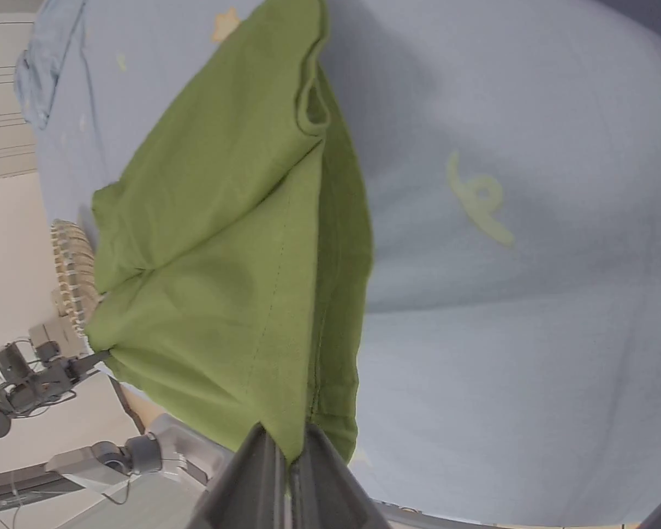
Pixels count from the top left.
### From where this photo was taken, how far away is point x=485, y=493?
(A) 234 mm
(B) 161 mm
(B)

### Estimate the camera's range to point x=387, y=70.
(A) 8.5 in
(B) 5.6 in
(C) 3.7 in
(B)

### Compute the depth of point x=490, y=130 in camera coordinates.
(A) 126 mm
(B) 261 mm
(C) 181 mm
(A)

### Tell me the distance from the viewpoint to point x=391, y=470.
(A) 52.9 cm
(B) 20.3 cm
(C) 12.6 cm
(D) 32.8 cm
(B)

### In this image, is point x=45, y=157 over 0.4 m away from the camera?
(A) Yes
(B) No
(A)

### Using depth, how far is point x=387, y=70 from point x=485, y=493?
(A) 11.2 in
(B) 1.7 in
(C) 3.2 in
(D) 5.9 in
(A)

